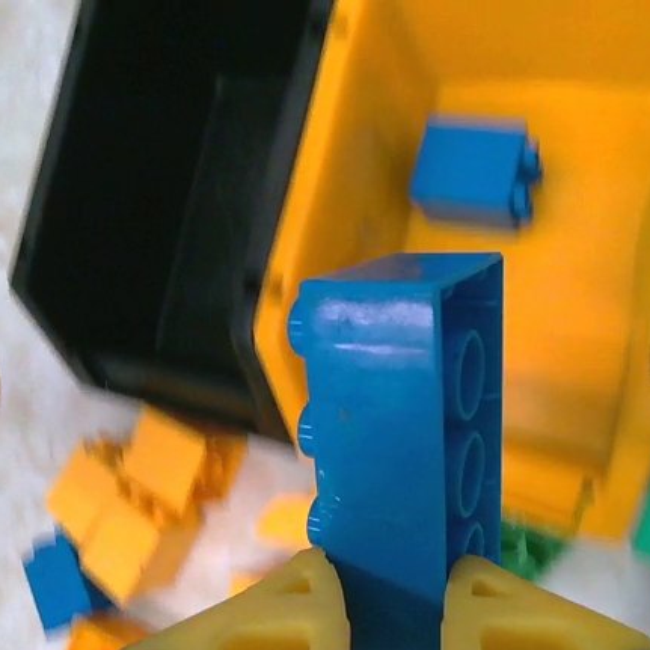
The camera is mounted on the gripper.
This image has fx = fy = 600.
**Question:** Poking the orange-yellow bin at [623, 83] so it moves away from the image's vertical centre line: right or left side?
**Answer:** left

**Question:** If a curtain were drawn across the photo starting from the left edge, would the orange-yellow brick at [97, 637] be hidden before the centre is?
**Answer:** yes

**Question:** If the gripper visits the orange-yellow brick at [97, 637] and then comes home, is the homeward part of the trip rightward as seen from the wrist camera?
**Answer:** yes

